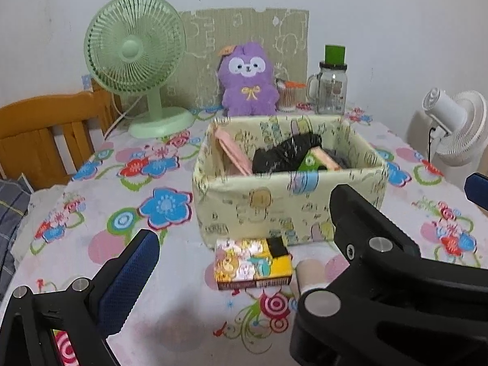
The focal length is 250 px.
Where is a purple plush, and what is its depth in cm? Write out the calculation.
Pixel: (246, 81)
Edges: (220, 83), (274, 76)
Size in the image = √((274 − 220)² + (83 − 76)²) = 54 px
Physical size ≈ 13.3 cm
Depth = focal length × physical size ÷ size in the image = 250 × 13.3 ÷ 54 = 61.6 cm
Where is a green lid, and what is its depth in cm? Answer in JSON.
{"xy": [335, 55], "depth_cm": 55.4}
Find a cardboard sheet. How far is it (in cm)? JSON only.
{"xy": [246, 38], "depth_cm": 62.8}
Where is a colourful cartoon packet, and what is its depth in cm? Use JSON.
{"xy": [253, 263], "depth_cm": 22.4}
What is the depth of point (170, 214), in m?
0.32
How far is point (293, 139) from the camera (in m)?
0.33
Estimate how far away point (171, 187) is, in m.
0.37
